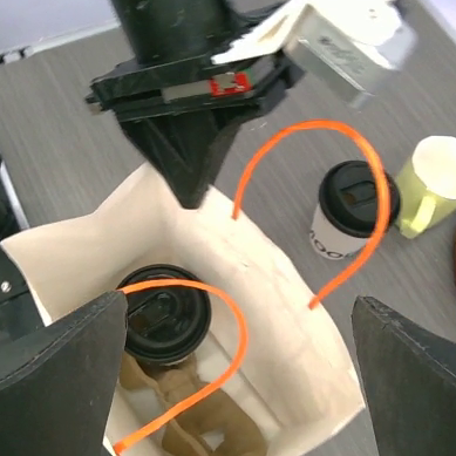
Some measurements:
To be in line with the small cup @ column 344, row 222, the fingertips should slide 4.0 inches right.
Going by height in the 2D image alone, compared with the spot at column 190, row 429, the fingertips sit higher.
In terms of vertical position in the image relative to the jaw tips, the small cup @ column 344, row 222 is further up.
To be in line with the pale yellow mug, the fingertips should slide 8.6 inches right.
